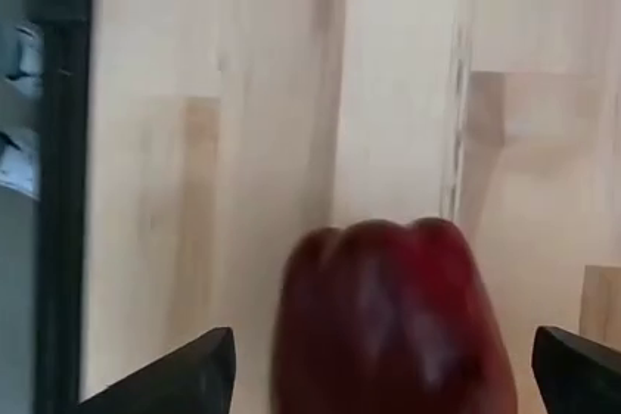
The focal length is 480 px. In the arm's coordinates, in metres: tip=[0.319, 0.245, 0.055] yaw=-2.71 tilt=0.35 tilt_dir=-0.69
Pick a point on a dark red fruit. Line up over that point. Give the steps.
Dark red fruit: at (394, 367)
Going straight down, the gripper lands at: (395, 348)
Gap right in the image ≈ 0.000 m
Gap up in the image ≈ -0.004 m
Image right, in the arm's axes = (cos(yaw), sin(yaw)) = (cos(-2.71), sin(-2.71)) = (-0.908, -0.418)
Image up, in the arm's axes = (-sin(yaw), cos(yaw)) = (0.418, -0.908)
Move = gap right × image right + gap up × image up = 0.000 × (-0.908, -0.418) + (-0.004) × (0.418, -0.908) = (-0.002, 0.004) m
Target = tip + move = (0.319, 0.245) + (-0.002, 0.004) = (0.317, 0.249) m
Distance to move = √((-0.002)² + 0.004²) = 0.004 m
Lined up to begin with (within 0.02 m)? 0.004 < 0.02, so yes
